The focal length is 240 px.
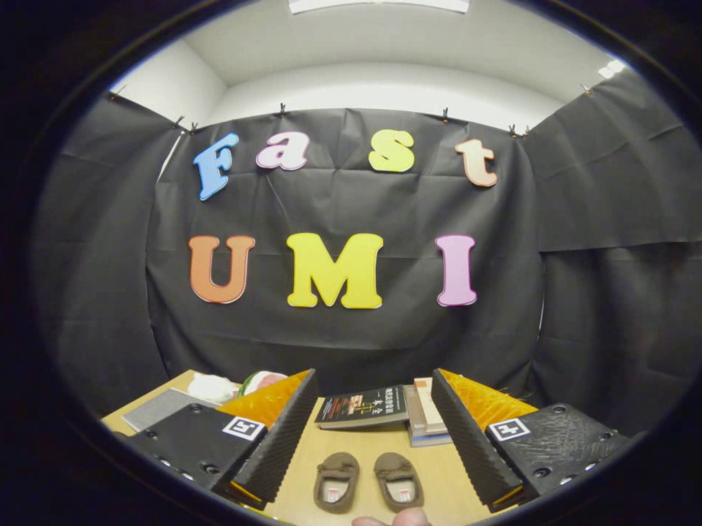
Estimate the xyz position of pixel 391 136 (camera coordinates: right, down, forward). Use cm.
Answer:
(15.6, -63.7, 88.3)

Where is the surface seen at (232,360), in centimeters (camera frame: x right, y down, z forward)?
(-51.6, 45.6, 81.3)

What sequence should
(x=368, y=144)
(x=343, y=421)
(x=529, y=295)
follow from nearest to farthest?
(x=343, y=421) < (x=529, y=295) < (x=368, y=144)

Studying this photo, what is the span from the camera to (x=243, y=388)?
52.8 cm

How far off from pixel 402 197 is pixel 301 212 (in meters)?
0.39

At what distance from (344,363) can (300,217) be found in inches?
25.59

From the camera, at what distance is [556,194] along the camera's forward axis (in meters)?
0.64

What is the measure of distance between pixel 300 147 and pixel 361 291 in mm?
744

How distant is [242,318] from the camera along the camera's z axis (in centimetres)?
83.9

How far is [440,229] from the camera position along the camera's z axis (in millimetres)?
843

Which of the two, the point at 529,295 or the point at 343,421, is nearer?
the point at 343,421

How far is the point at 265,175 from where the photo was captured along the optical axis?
89.1cm

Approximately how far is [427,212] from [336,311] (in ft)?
1.80

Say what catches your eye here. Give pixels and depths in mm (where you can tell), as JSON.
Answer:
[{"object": "dark-covered book", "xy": [362, 406], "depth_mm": 549}, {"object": "table", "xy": [364, 446]}]

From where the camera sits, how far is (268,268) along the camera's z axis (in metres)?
0.86

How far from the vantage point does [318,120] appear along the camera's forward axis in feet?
2.96

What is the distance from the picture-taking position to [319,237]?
2.839 ft

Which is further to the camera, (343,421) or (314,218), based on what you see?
(314,218)
